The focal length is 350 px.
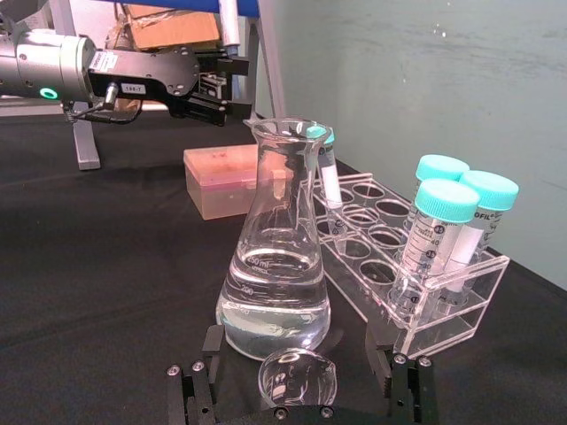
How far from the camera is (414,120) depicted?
2.864 ft

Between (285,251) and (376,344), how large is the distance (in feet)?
0.288

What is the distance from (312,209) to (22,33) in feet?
0.959

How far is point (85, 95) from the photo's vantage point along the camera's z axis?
12.45 inches

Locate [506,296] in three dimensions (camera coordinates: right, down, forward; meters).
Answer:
(0.204, 0.075, 0.314)

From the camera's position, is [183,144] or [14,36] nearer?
[14,36]

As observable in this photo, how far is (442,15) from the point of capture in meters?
0.754

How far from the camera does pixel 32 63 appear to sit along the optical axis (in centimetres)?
29.4

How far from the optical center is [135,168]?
486mm

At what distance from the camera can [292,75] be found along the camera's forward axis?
131.3cm

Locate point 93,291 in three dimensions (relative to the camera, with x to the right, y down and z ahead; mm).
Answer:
(-152, 63, 280)

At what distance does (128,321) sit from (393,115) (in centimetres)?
85.8

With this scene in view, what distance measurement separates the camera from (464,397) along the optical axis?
0.224 metres

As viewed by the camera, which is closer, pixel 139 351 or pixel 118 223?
pixel 139 351

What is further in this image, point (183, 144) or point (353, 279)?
point (183, 144)

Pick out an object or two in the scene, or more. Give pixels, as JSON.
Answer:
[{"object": "small glass beaker", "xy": [299, 379]}]

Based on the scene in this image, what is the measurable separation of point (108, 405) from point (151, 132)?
0.512 metres

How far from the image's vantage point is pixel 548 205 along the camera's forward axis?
64.8cm
